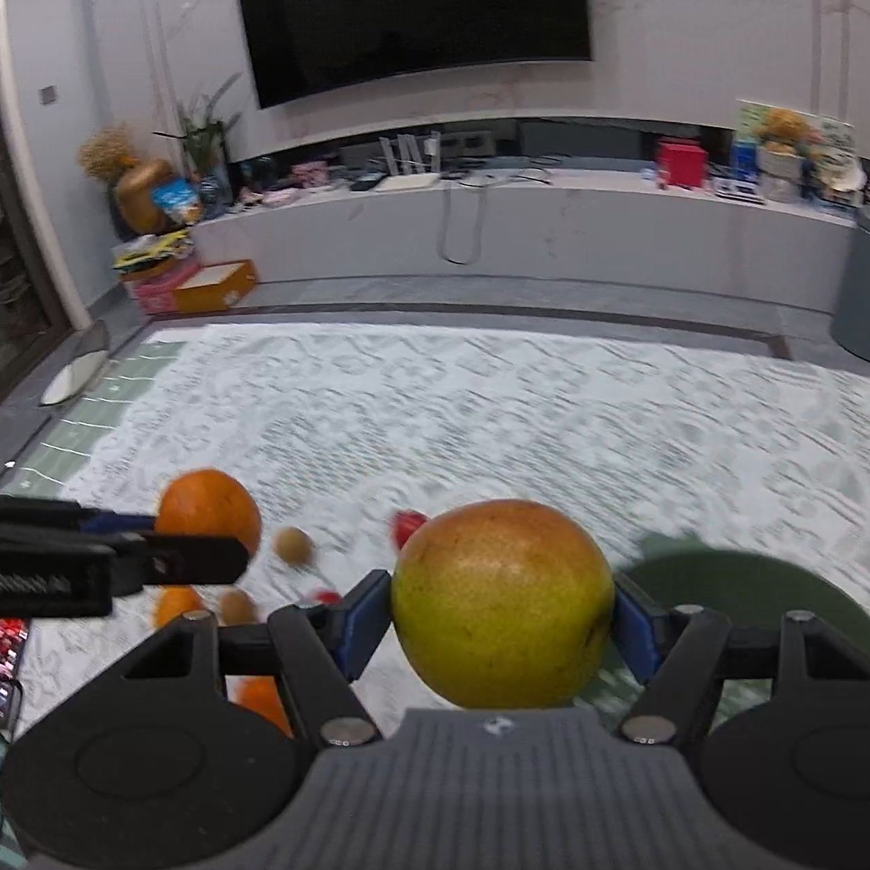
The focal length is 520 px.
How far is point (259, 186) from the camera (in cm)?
180.6
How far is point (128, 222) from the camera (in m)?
1.712
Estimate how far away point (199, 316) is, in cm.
173.9
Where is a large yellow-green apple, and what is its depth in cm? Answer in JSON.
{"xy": [501, 588], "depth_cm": 11.0}
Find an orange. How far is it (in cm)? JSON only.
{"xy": [201, 502], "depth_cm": 17.7}
